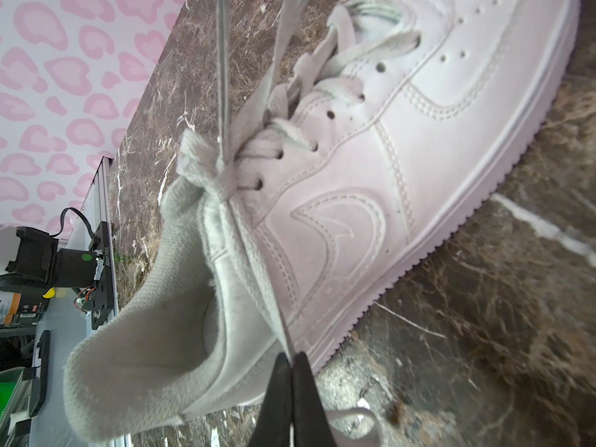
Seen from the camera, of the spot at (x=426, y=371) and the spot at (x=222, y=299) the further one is the spot at (x=426, y=371).
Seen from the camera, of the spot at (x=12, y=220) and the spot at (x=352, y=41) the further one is the spot at (x=12, y=220).
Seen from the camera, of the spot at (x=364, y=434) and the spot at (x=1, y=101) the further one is the spot at (x=1, y=101).
